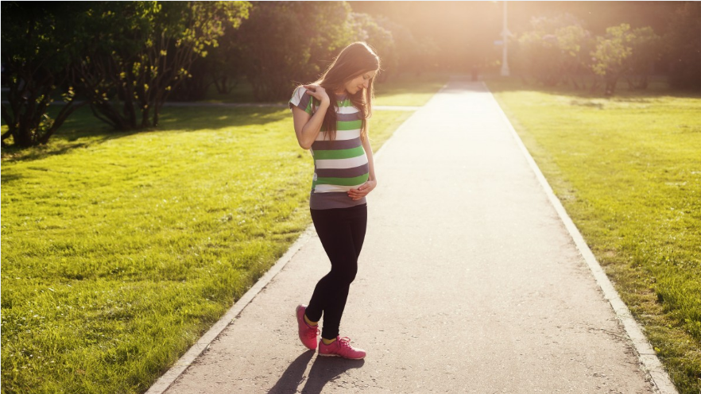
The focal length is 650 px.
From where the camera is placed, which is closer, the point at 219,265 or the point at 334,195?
the point at 334,195

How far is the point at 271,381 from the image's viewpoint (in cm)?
388

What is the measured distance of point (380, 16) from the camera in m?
46.2

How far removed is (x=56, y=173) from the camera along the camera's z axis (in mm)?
11844

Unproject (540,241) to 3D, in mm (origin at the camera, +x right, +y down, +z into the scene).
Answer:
(2047, 474, 6945)

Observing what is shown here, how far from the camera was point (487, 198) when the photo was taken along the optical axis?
9023mm

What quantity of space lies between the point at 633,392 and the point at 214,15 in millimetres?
18390

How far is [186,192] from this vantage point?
32.0ft

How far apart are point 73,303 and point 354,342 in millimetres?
2395

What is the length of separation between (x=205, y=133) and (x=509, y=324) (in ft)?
46.4

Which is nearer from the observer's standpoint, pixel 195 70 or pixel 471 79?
pixel 195 70

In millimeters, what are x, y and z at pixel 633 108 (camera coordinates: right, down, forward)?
(10486, -3289, 23969)

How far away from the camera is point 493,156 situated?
41.3 ft

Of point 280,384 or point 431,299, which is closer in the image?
point 280,384

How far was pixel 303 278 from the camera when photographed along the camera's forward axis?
5.79 metres

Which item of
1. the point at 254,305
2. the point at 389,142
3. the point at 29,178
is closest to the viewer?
the point at 254,305

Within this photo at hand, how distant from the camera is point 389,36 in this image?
39.7 meters

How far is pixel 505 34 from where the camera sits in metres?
46.7

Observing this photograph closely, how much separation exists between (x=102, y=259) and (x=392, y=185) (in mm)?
4850

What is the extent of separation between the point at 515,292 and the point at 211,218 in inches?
163

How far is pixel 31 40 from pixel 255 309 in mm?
10640

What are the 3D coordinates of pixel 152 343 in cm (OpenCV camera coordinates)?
(-134, 99, 435)

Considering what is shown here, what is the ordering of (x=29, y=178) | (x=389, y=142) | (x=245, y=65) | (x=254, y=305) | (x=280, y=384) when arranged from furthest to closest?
(x=245, y=65) > (x=389, y=142) > (x=29, y=178) > (x=254, y=305) > (x=280, y=384)
